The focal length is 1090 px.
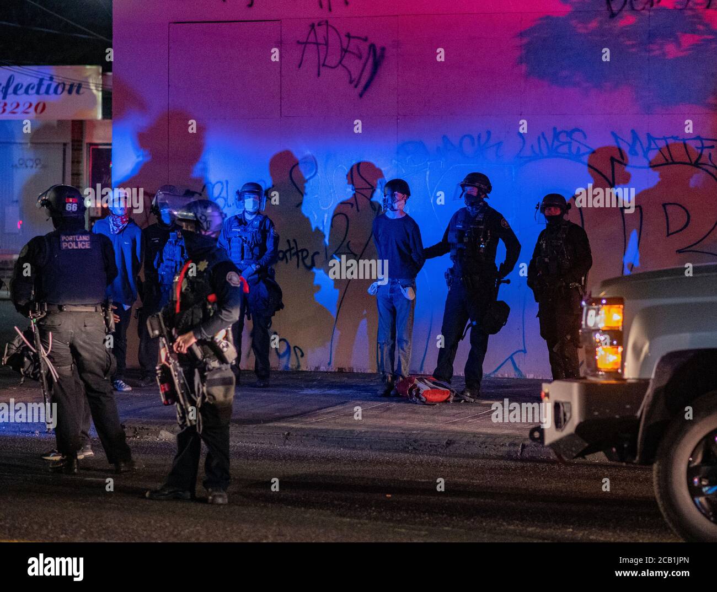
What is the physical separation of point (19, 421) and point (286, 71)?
551 cm

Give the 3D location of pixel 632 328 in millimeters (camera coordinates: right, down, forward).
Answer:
(1442, 173, 5715)

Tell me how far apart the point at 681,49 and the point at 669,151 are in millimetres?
1165

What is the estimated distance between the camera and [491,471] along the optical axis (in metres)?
8.07

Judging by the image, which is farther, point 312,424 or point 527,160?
point 527,160

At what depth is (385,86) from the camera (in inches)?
514

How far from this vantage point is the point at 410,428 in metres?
9.52

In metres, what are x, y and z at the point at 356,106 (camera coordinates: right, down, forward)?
(-0.03, -2.29, 13.13)

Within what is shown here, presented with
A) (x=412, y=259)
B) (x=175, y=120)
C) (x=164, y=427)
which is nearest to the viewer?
(x=164, y=427)

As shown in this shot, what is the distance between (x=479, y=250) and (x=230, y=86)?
421 centimetres

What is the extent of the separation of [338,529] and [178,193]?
6749 mm

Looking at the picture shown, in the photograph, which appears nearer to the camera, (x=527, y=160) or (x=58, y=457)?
(x=58, y=457)

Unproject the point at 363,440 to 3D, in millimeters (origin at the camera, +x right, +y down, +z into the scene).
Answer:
(44, 1222, 9156)

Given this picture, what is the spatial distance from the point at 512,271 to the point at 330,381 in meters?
2.47

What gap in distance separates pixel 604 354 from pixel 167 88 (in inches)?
359

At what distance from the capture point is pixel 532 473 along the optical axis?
795 centimetres

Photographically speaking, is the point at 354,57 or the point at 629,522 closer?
the point at 629,522

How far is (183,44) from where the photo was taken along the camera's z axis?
13555 millimetres

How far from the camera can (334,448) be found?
357 inches

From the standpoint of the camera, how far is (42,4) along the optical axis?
828 inches

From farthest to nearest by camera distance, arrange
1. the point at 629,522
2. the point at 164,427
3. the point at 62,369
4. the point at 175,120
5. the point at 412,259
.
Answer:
the point at 175,120 → the point at 412,259 → the point at 164,427 → the point at 62,369 → the point at 629,522

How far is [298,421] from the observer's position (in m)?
9.81

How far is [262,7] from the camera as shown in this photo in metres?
13.3
